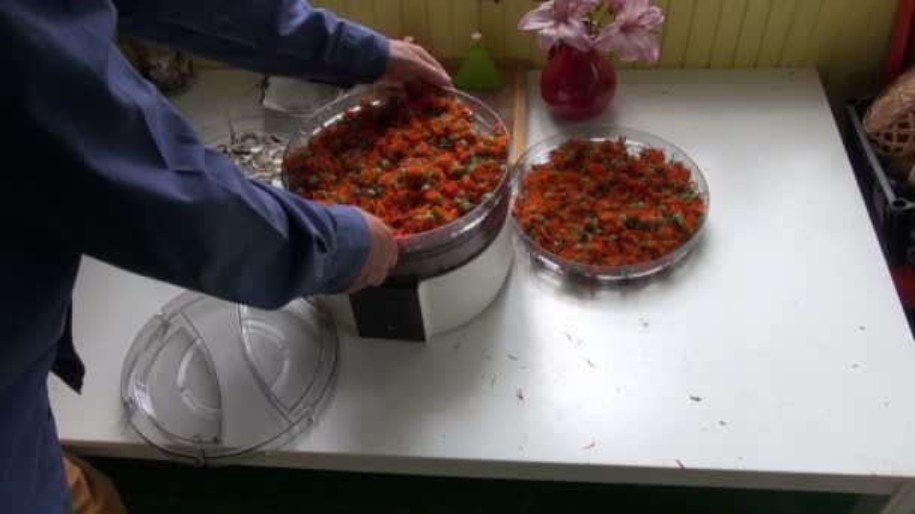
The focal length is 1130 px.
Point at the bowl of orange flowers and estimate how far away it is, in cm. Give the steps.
Pixel: (410, 170)
Endpoints: (301, 128), (506, 206)
Apparent span = √((506 - 301)² + (206 - 128)²) = 219 px
Actual span ≈ 30.5 cm
Distance = focal length × actual span / apparent span = 1130 × 30.5 / 219 = 157.4 cm
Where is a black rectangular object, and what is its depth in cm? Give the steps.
Pixel: (389, 311)
Endpoints: (349, 305), (422, 316)
Apparent span = √((422 - 349)² + (316 - 305)²) = 74 px
Actual span ≈ 10.0 cm
Distance = focal length × actual span / apparent span = 1130 × 10.0 / 74 = 152.7 cm
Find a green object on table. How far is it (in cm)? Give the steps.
Pixel: (479, 68)
Endpoints: (471, 35), (483, 89)
Apparent span = √((483 - 471)² + (89 - 35)²) = 55 px
Actual span ≈ 9.4 cm
Distance = focal length × actual span / apparent span = 1130 × 9.4 / 55 = 193.1 cm
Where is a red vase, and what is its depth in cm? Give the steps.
Pixel: (577, 83)
Endpoints: (542, 72), (614, 93)
Apparent span = √((614 - 542)² + (93 - 72)²) = 75 px
Actual span ≈ 12.2 cm
Distance = focal length × actual span / apparent span = 1130 × 12.2 / 75 = 183.8 cm
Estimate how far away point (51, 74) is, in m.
1.08
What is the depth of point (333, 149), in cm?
160.3
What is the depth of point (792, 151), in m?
1.81
